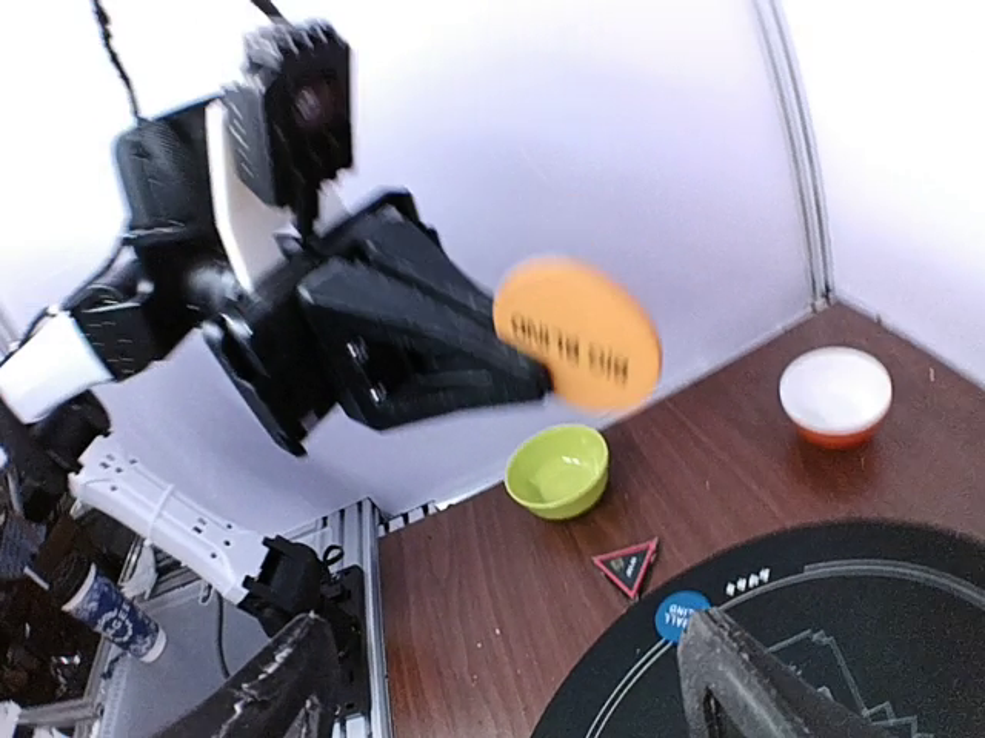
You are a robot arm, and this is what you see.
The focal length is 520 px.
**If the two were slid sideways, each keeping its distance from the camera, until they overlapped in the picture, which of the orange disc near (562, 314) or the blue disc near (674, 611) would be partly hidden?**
The blue disc.

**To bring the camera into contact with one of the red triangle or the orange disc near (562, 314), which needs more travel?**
The red triangle.

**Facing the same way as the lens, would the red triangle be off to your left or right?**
Right.

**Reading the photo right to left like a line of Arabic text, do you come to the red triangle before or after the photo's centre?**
Before.

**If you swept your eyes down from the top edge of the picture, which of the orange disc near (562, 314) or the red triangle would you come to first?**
The orange disc.

